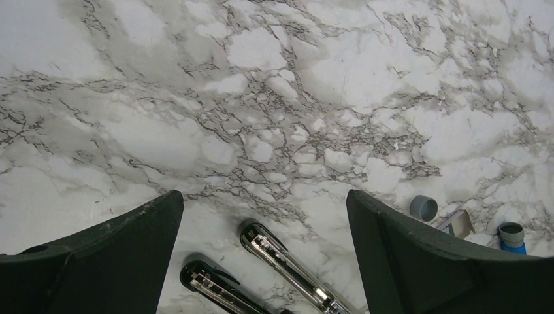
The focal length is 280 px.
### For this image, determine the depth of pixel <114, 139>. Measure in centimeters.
I'd say 24.0 cm.

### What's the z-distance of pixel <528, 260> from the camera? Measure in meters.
The depth is 0.045 m.

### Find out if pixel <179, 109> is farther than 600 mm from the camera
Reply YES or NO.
NO

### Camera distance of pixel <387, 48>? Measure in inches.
It's about 12.7 in away.

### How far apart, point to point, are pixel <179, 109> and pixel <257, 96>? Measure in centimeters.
~7.4 cm

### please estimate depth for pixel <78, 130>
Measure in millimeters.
It's about 230 mm away.

